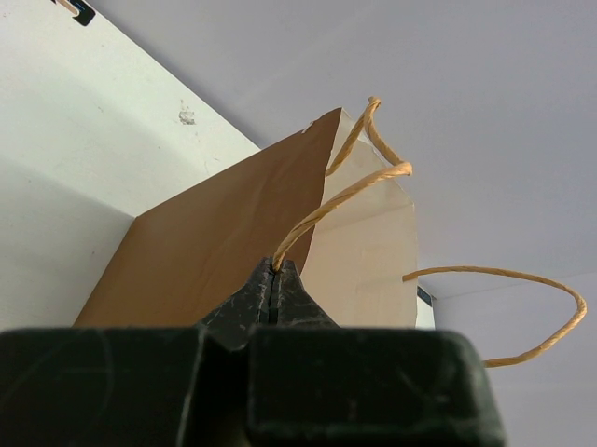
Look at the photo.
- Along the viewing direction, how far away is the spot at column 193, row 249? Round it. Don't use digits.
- twenty-six centimetres
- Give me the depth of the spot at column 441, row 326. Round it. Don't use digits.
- one hundred two centimetres
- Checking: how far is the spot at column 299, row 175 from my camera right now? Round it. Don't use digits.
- twenty-two centimetres
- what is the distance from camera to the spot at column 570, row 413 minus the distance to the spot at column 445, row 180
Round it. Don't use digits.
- eleven centimetres
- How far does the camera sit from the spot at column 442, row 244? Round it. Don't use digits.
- eighty-three centimetres
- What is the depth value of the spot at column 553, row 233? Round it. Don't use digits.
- seventy-five centimetres
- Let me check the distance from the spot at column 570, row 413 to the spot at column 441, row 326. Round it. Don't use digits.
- thirty-three centimetres
